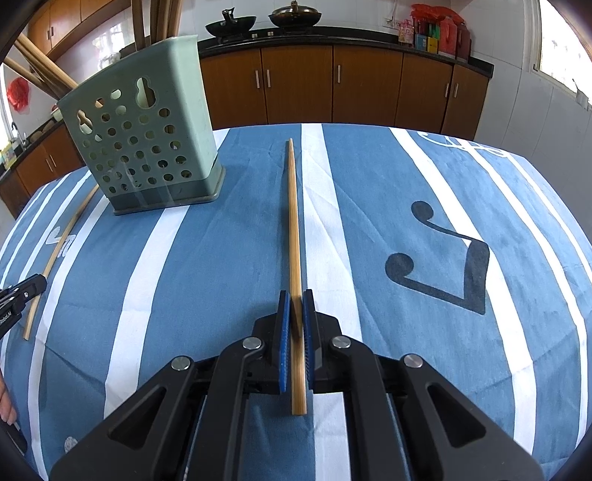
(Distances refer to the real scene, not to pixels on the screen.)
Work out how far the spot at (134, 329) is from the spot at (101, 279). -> 7 cm
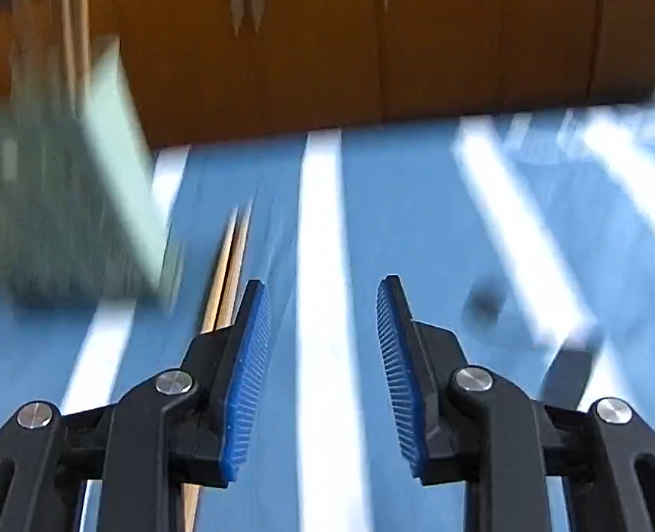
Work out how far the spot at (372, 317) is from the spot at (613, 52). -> 170 cm
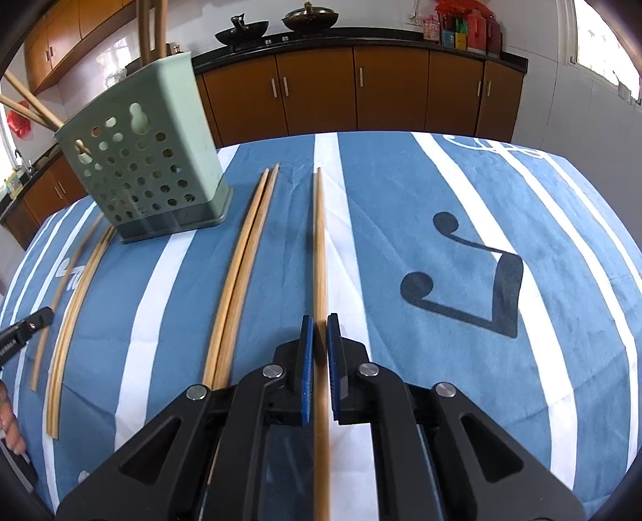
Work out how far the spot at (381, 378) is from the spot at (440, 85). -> 154 cm
